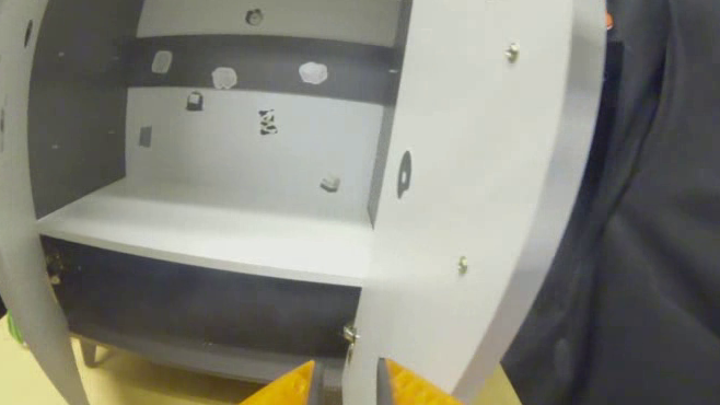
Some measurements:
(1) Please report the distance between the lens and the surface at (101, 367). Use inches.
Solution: ~15.9 in
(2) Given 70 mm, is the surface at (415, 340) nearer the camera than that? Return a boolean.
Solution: false
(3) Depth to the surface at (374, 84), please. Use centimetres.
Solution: ~54.1 cm
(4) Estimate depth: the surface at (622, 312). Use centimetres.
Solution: ~72.9 cm
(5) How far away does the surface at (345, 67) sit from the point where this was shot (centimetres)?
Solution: ~52.6 cm
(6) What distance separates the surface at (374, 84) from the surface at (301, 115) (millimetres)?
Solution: ~131 mm
